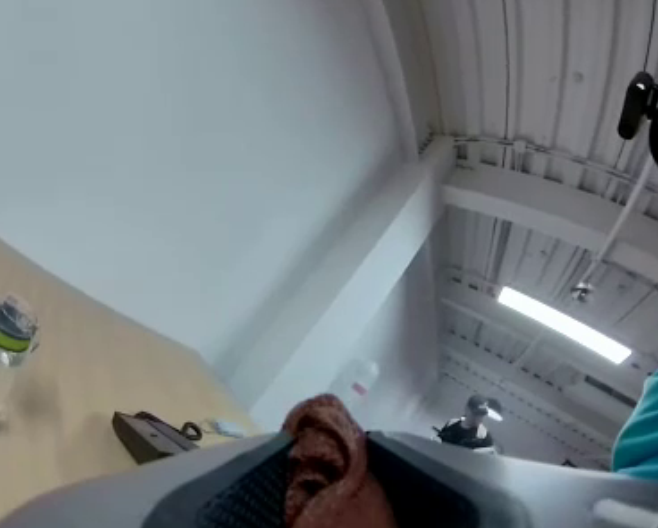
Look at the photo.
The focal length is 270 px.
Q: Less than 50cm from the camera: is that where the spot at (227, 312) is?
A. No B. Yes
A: A.
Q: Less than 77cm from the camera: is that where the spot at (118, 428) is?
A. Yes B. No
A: A.
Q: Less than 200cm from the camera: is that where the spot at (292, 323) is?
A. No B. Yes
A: B.
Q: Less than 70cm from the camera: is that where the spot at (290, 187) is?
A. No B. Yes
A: A.
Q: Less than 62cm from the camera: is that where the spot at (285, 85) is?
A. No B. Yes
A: A.
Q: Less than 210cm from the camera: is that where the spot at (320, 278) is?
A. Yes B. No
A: A.
